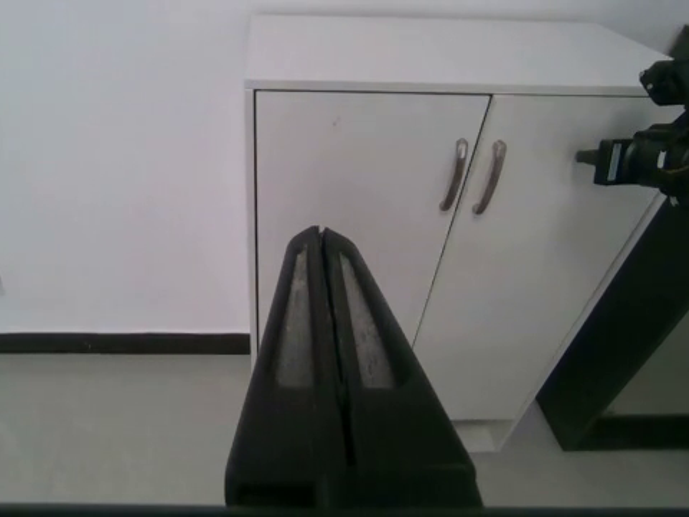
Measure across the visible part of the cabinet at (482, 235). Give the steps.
Actual size ≈ 44.7 cm
Edges: (249, 229), (634, 239)
Size in pixels = √((634 - 249)² + (239 - 229)²) = 385 px
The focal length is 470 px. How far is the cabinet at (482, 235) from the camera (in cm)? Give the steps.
Depth = focal length · actual size / size in pixels = 470 · 44.7 / 385 = 54.6 cm
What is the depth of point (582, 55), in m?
0.50
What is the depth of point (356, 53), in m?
0.48
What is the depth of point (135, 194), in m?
0.77
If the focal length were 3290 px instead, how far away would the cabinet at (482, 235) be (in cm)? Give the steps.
Depth = focal length · actual size / size in pixels = 3290 · 44.7 / 385 = 382.0 cm
